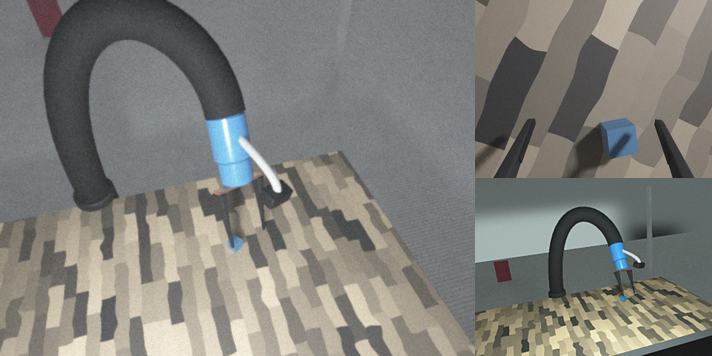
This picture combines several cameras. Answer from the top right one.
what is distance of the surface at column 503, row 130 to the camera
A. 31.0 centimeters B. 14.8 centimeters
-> B
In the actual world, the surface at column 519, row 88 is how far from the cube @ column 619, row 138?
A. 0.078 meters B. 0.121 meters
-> A
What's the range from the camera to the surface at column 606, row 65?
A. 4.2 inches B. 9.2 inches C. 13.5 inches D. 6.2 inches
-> D
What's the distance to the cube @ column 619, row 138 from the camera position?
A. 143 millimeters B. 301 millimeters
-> A
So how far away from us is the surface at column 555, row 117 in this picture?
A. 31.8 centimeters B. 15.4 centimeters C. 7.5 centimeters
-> B
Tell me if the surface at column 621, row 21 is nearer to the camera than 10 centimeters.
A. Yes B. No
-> B
